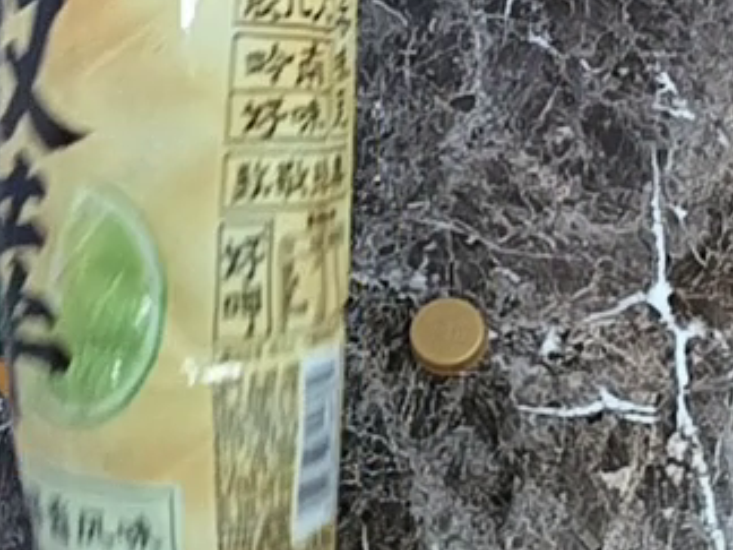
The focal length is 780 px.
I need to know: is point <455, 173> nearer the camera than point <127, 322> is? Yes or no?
no
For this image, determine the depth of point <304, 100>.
about 4.5 in
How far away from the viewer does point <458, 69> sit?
about 19.9 in
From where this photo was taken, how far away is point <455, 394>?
about 15.3 in
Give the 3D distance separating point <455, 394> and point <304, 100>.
about 11.6 in
